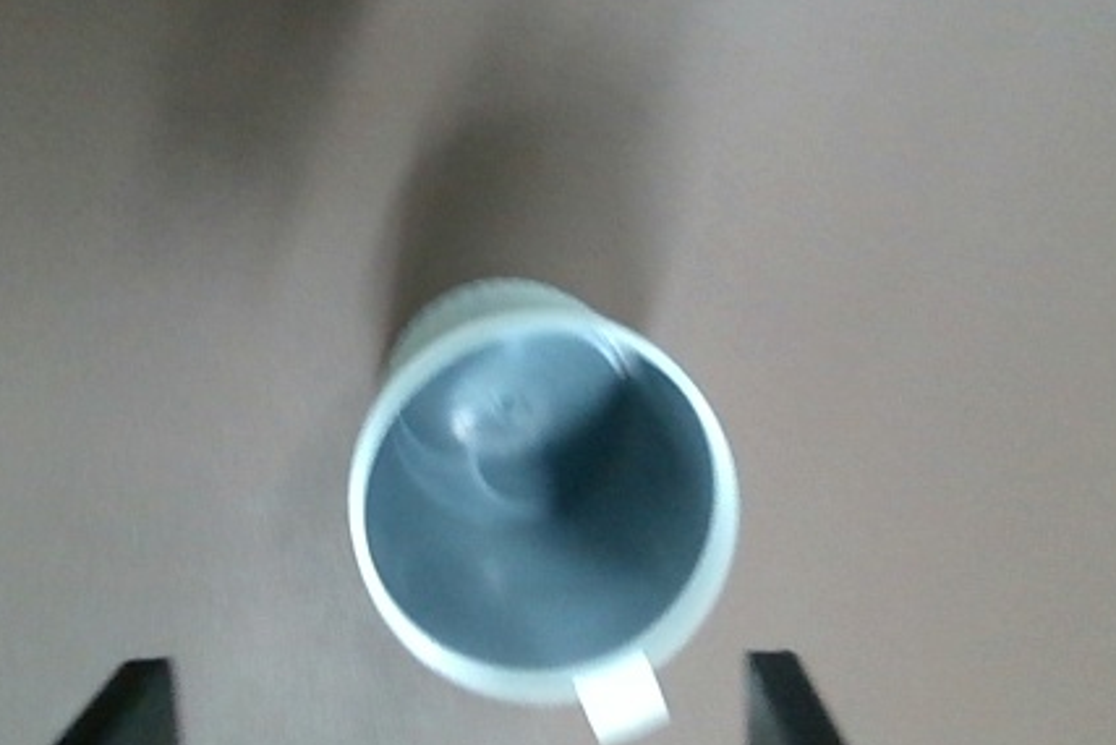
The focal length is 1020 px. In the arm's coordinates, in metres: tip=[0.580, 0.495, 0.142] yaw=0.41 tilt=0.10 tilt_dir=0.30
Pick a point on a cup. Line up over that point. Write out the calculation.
Cup: pixel (544, 497)
Going straight down, the gripper lands at: (445, 472)
Error right in the picture ≈ 0.028 m
Error up in the picture ≈ -0.009 m
Picture right, in the arm's axes = (cos(yaw), sin(yaw)) = (cos(0.41), sin(0.41)) = (0.917, 0.399)
Picture up, in the arm's axes = (-sin(yaw), cos(yaw)) = (-0.399, 0.917)
Move = error right × picture right + error up × picture up = 0.028 × (0.917, 0.399) + (-0.009) × (-0.399, 0.917) = (0.029, 0.003) m
Goal = tip + move = (0.580, 0.495) + (0.029, 0.003) = (0.609, 0.498) m
Length of the move = √(0.029² + 0.003²) = 0.029 m
Lined up before the move (within 0.02 m)? 0.029 ≥ 0.02, so no
